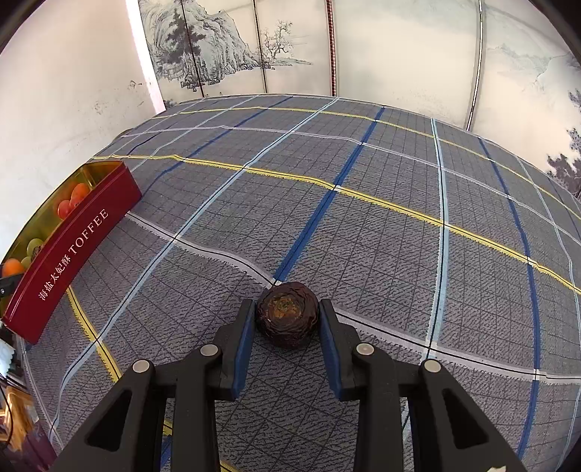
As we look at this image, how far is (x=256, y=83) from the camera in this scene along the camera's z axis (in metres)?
1.02

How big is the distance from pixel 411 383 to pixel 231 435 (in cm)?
8.9

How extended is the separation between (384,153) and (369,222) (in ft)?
0.42

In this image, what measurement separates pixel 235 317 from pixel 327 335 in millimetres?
64

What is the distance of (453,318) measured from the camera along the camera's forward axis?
0.11 m

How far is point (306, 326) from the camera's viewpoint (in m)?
0.10

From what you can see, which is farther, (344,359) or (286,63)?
(286,63)

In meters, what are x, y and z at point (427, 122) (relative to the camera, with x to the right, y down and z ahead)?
(0.255, -0.215, 0.339)

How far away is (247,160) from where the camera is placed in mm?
254

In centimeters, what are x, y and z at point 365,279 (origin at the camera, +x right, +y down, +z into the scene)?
(4.7, 2.7, 13.9)

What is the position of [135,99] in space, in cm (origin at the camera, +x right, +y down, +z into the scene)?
(-117.8, -107.5, 124.7)

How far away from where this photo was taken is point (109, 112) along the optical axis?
1110 millimetres

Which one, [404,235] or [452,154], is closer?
[404,235]

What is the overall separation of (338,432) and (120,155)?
54.9cm

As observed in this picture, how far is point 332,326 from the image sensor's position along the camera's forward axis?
0.293 ft

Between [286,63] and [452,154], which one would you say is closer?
[452,154]

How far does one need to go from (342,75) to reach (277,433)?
0.90 meters

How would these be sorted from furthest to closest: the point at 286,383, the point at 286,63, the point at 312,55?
the point at 286,63, the point at 312,55, the point at 286,383

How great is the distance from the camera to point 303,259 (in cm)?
15.3

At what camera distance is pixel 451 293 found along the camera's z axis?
0.405 feet

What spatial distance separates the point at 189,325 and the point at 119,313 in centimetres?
6.6

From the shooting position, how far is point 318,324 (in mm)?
106

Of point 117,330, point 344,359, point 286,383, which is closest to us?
point 344,359
